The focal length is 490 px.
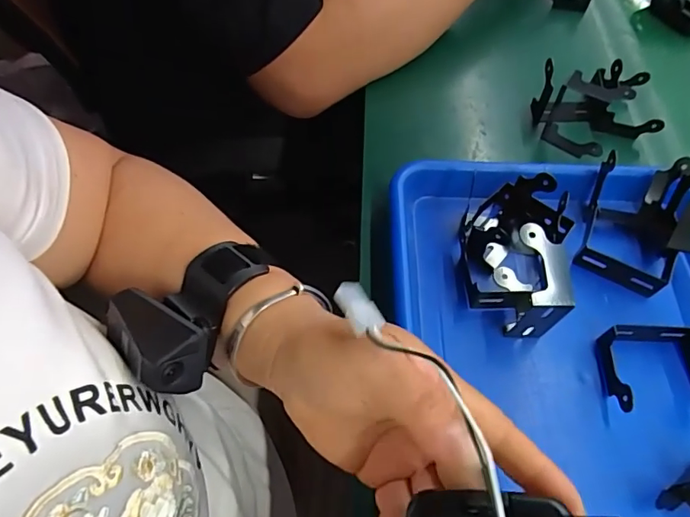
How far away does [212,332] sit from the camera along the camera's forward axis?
26.9 centimetres

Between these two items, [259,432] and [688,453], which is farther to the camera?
[259,432]

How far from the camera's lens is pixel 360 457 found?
9.67 inches

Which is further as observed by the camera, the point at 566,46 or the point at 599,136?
the point at 566,46

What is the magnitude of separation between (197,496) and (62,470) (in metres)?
0.087

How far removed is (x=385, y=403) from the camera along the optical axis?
0.199 meters

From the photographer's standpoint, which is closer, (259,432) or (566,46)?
(259,432)

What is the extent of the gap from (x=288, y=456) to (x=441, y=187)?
0.309m

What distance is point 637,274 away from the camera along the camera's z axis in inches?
13.05

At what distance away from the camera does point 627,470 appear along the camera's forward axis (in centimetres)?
29.3

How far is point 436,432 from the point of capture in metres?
0.194

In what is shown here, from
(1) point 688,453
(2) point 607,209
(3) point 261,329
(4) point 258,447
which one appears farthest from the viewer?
(4) point 258,447

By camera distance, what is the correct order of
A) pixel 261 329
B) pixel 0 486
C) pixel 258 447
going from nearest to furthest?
pixel 0 486 → pixel 261 329 → pixel 258 447

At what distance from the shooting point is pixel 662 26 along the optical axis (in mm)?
533

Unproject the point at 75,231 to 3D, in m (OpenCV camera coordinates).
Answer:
(-0.164, -0.017, 0.313)

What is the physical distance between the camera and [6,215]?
0.697 ft

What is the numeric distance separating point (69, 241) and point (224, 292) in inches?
4.64

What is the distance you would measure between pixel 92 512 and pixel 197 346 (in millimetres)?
77

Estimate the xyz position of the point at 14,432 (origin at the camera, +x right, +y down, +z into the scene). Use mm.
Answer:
(-113, 59, 180)

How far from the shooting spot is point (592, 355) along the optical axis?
0.323 metres

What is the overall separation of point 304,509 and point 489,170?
365 millimetres

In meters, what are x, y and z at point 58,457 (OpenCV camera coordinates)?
(-0.104, 0.072, 0.192)

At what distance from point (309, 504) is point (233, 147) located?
1.564 ft
